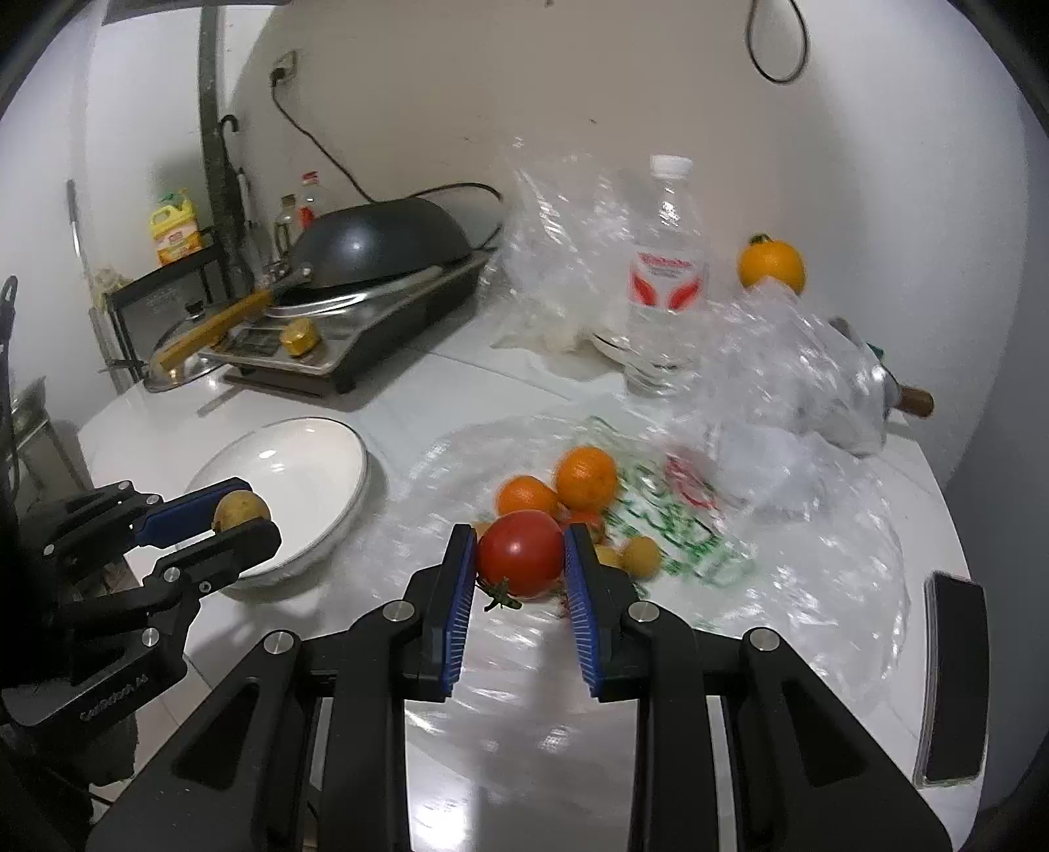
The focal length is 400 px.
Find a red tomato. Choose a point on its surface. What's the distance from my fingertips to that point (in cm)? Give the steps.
Where the fingertips would meet: at (521, 540), depth ≈ 12.9 cm
Red tomato: at (522, 548), depth ≈ 11.1 cm
Forward = object depth − fingertip depth = 11.1 − 12.9 = -1.8 cm
Right of the fingertips ≈ 0.0 cm
Down from the fingertips ≈ -0.3 cm
Total distance = √(forward² + right² + down²) = √((-1.8)² + 0.0² + (-0.3)²) = 1.8 cm
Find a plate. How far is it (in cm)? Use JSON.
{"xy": [307, 465], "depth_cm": 31.4}
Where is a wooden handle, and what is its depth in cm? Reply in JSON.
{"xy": [238, 312], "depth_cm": 41.0}
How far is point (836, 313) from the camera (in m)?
0.47
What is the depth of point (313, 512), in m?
0.27
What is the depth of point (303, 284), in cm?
46.5
